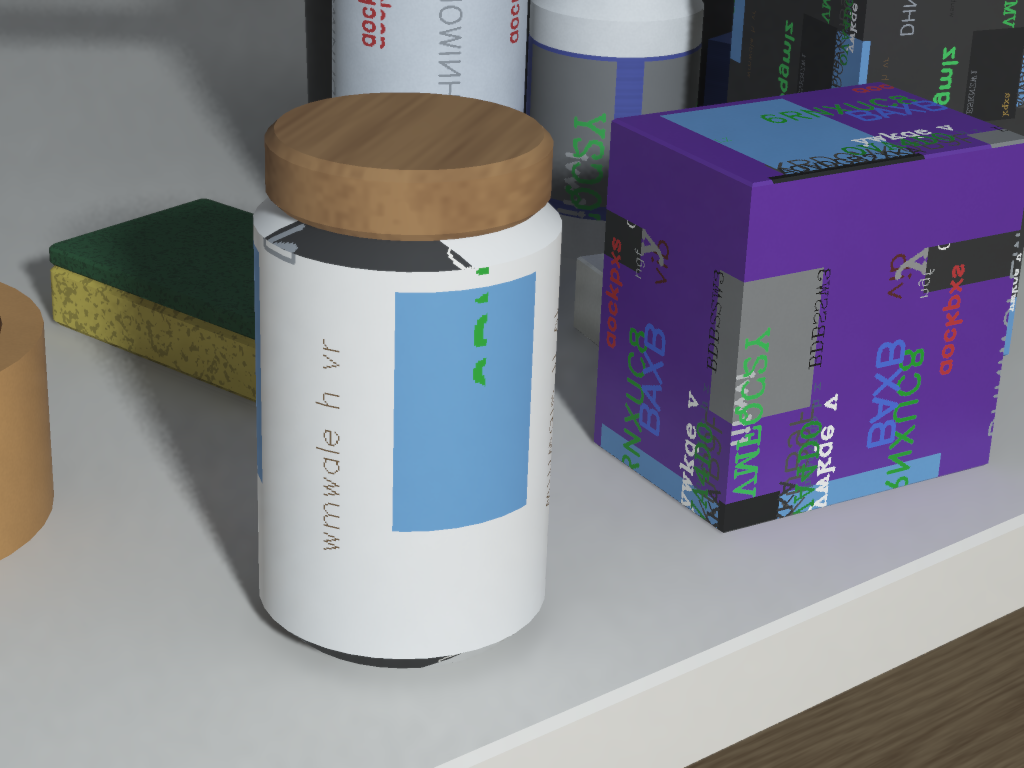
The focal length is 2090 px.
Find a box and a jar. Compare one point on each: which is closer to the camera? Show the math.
Box: pixel (804, 297), depth ≈ 51.4 cm
Jar: pixel (405, 374), depth ≈ 43.0 cm
Compare the depths: 43.0 < 51.4
Closer to the camera: jar
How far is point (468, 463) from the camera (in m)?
0.442
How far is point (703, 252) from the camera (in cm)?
51.5
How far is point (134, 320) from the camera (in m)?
0.616
